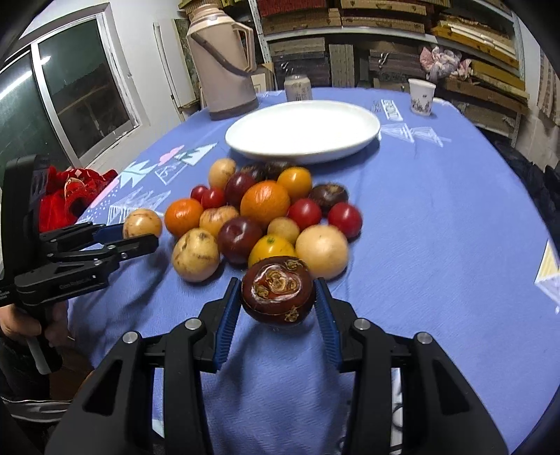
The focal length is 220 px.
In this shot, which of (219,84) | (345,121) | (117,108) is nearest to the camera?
(345,121)

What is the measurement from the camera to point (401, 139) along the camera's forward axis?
0.300m

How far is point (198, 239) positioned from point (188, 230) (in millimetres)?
53

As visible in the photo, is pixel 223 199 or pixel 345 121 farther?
pixel 345 121

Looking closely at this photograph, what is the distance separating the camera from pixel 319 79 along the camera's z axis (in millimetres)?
1184

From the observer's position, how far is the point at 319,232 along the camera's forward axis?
0.161 meters

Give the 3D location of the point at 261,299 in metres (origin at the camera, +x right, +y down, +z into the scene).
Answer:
(-0.008, 0.035, 0.104)

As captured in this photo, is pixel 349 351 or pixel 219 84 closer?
pixel 349 351

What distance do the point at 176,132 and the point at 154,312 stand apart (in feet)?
1.914

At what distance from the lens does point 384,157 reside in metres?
0.268

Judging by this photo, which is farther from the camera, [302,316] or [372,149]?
[372,149]

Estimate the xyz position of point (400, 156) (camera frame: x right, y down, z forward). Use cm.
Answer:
(18.1, -10.7, 26.3)

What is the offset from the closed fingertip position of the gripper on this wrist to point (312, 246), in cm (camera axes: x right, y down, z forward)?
(2.5, -2.5, 2.5)

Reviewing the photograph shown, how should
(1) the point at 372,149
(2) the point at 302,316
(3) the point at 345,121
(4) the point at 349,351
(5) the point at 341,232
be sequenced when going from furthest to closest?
(3) the point at 345,121
(1) the point at 372,149
(5) the point at 341,232
(2) the point at 302,316
(4) the point at 349,351

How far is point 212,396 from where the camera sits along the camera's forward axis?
110mm

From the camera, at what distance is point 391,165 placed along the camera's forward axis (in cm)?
25.2

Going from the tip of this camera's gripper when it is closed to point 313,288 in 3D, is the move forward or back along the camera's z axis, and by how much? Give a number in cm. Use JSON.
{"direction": "back", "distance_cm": 2.1}

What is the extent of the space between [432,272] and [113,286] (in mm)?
332

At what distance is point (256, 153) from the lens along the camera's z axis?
0.838ft

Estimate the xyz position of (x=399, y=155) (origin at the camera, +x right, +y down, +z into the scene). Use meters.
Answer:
(0.183, -0.112, 0.268)

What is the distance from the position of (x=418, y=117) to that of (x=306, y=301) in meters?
0.506

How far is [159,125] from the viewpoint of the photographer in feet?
4.177

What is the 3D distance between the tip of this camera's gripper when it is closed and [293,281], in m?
0.025

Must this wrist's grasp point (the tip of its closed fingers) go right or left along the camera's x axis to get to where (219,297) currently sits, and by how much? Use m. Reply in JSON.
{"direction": "left", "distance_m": 0.049}

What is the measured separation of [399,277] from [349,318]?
97mm

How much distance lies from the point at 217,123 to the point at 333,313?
593 mm

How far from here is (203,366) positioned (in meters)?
0.061
